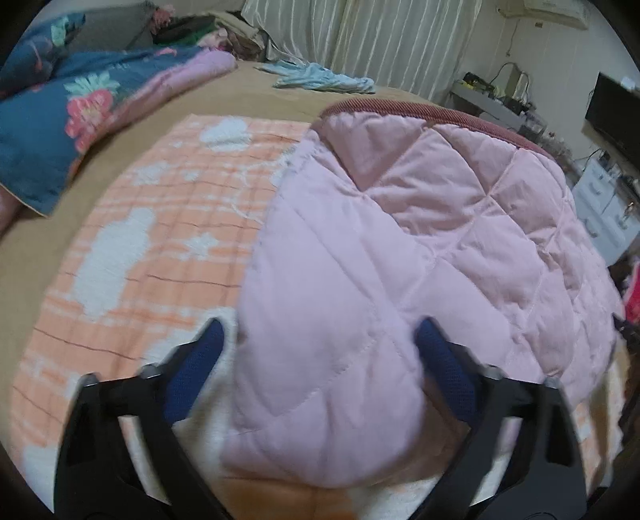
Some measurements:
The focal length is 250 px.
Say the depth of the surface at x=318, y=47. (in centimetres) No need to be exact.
roughly 174 centimetres
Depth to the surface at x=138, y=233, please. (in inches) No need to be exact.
roughly 9 inches
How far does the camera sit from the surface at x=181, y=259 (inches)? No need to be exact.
roughly 8 inches
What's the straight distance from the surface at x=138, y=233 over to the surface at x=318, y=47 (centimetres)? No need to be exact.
roughly 249 centimetres
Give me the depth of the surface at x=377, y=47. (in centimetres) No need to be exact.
roughly 173 centimetres
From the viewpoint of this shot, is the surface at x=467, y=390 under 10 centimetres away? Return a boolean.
true
